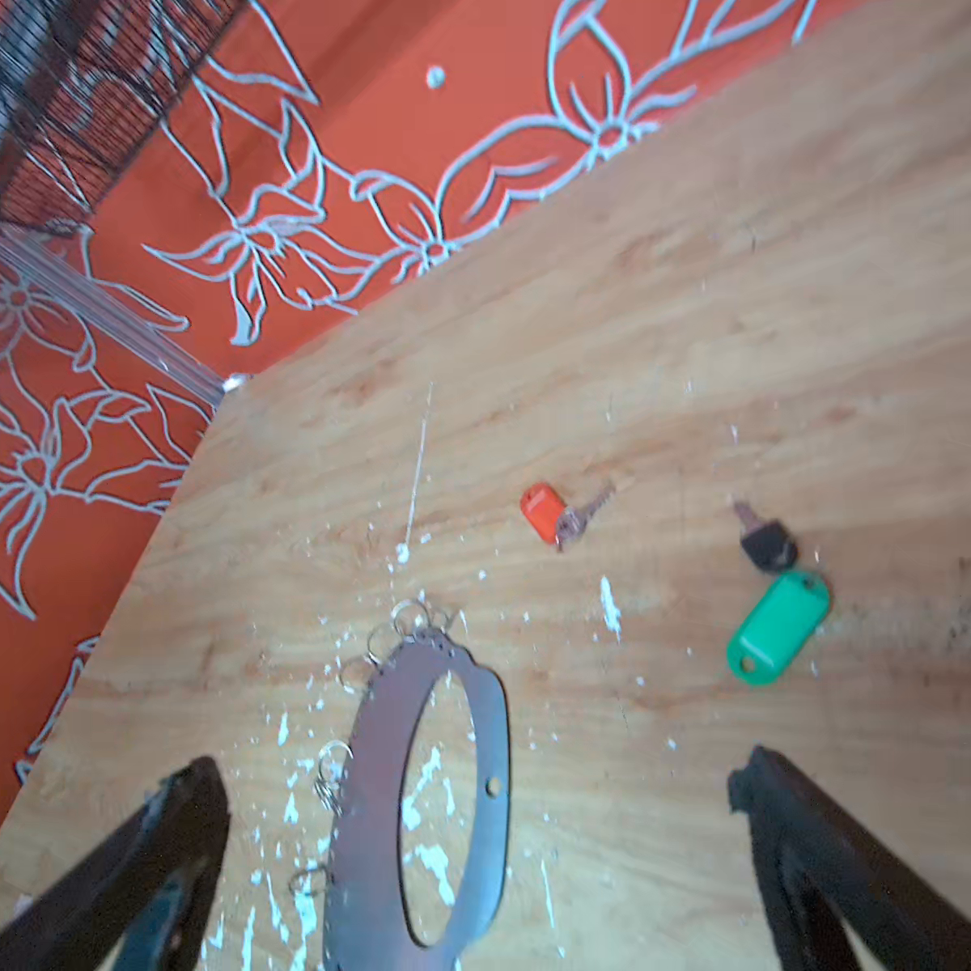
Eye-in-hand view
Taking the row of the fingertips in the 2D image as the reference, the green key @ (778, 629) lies above it.
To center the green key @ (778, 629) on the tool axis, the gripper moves 11.5 centimetres to the right and 6.2 centimetres down.
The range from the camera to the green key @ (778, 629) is 21.9 centimetres.
